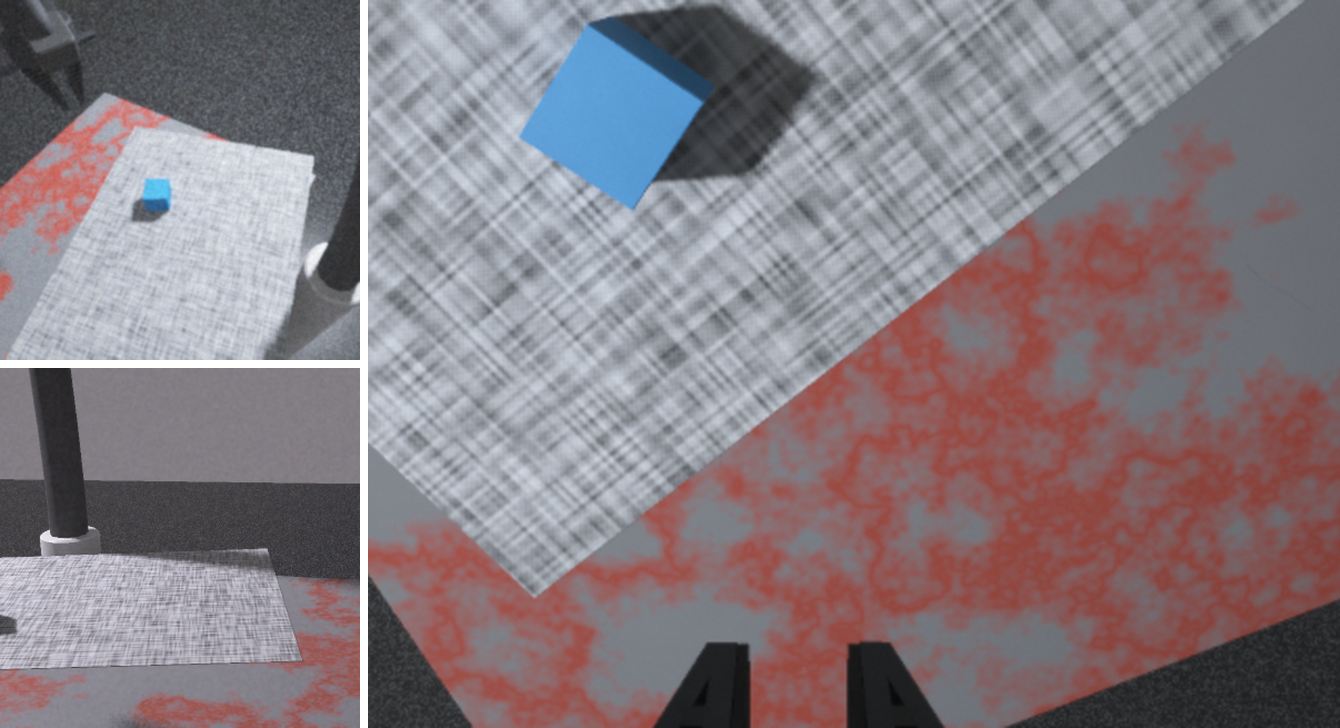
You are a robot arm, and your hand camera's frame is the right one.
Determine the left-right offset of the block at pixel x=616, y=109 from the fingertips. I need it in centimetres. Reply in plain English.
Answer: The side-to-side move that centers the gripper on the block at pixel x=616, y=109 is 5.5 cm left.
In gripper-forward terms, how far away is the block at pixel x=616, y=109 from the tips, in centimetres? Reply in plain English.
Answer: To be level with the block at pixel x=616, y=109, the gripper must still advance 18.0 cm.
